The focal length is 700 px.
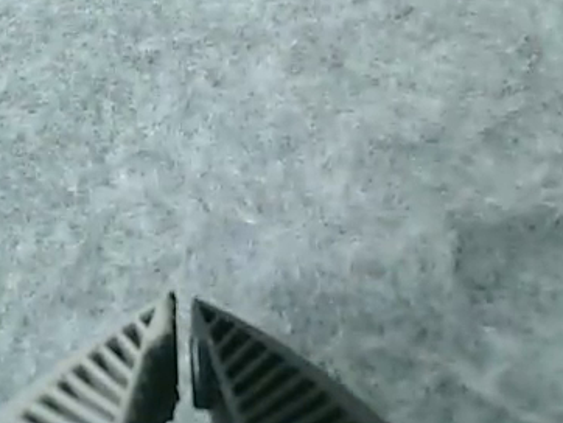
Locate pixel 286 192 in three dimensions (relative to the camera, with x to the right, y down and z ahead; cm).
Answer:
(0.1, -0.5, 19.2)

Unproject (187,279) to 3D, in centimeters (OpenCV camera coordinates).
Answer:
(-2.5, 1.8, 18.7)

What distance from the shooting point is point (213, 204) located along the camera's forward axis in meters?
0.19

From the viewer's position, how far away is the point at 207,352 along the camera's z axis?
115 mm

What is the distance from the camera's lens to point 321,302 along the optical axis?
0.18 metres

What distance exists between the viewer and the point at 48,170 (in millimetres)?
196

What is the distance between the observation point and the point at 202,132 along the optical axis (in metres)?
0.20

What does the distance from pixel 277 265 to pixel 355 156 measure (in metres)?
0.04

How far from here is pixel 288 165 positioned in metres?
0.19

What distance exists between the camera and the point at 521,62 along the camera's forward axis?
203 millimetres

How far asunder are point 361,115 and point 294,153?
22mm

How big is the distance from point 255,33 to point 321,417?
137 mm

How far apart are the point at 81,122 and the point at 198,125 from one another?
0.03 metres

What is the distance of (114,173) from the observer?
0.20 meters

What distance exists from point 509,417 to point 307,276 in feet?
0.20

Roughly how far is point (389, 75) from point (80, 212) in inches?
3.74

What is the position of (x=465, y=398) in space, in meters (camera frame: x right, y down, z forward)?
(0.045, 0.046, 0.177)

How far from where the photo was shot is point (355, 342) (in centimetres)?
18.2
